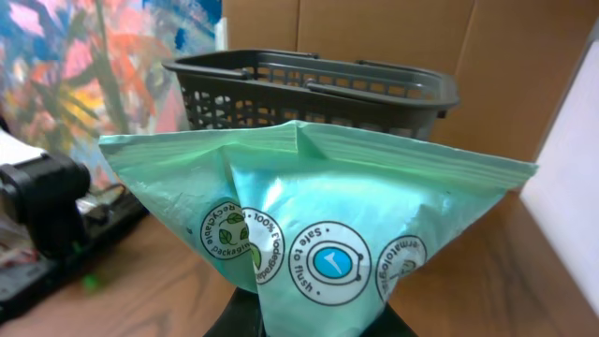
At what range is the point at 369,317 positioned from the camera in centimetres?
5.7

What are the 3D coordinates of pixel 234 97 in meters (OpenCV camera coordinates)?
(-0.090, -0.100, 0.439)

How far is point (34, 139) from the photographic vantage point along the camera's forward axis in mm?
1336

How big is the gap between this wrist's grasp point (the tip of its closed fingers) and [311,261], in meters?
0.039

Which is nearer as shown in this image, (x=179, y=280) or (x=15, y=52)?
(x=179, y=280)

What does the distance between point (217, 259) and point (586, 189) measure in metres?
0.697

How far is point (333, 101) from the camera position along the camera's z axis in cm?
37.5

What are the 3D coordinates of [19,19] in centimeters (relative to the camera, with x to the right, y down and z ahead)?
(-100.3, -53.5, 109.1)

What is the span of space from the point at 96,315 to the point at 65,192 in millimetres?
166

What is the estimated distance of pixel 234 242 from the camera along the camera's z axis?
6.8cm

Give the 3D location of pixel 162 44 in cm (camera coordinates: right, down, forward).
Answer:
(-42.4, -38.7, 95.3)

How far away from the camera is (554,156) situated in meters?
0.639

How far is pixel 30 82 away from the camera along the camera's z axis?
3.959 feet

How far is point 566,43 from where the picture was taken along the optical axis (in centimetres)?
59.1

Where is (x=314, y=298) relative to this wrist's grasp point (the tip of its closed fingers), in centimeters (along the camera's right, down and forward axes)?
(0.4, -0.9, -3.6)

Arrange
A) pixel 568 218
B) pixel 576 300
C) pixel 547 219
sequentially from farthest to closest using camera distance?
pixel 547 219, pixel 568 218, pixel 576 300

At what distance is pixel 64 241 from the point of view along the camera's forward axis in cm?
43.2

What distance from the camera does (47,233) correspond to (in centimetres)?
41.3

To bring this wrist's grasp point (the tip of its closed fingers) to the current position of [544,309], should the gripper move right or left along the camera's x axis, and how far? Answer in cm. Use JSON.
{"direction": "right", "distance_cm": 36.3}

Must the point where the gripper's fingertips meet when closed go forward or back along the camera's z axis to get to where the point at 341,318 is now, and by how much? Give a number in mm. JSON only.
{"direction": "back", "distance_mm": 37}

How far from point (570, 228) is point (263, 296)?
70.1cm

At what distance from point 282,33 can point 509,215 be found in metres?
0.678

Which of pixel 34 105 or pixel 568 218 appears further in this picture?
pixel 34 105

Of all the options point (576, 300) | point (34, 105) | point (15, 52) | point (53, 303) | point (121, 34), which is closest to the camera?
point (53, 303)

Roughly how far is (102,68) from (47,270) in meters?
0.887

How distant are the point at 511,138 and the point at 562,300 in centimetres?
36.6

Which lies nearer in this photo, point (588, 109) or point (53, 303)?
point (53, 303)
